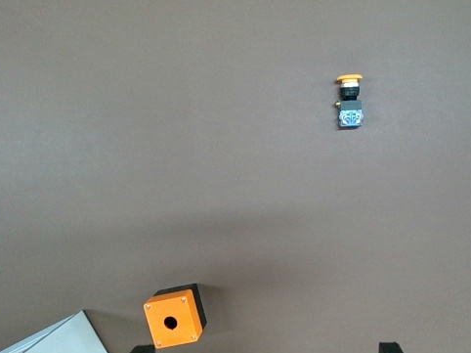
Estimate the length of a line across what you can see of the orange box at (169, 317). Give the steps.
True size ≈ 8.8 cm
Endpoints: (147, 323), (202, 310)
Apparent size = √((202 − 147)² + (323 − 310)²) = 57 px
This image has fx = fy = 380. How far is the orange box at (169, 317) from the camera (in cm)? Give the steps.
Distance = focal length × true size / apparent size = 380 × 8.8 / 57 = 58.7 cm
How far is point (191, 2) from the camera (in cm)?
58.2
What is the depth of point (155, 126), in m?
0.614
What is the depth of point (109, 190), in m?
0.632
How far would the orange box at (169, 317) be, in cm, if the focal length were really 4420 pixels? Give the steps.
Distance = focal length × true size / apparent size = 4420 × 8.8 / 57 = 682.4 cm
